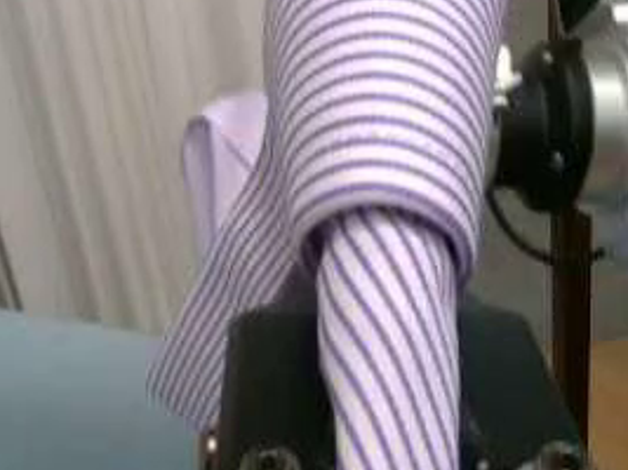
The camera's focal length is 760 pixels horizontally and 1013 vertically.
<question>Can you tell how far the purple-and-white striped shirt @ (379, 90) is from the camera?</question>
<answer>0.115 metres</answer>
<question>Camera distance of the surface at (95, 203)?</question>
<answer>1.118 metres</answer>
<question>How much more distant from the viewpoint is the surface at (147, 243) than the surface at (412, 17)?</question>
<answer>1.043 metres</answer>
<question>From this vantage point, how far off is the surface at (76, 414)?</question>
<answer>0.684 metres</answer>
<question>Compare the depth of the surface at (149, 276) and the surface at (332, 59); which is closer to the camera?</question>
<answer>the surface at (332, 59)</answer>
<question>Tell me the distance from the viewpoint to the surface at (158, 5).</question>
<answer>1.064 metres</answer>
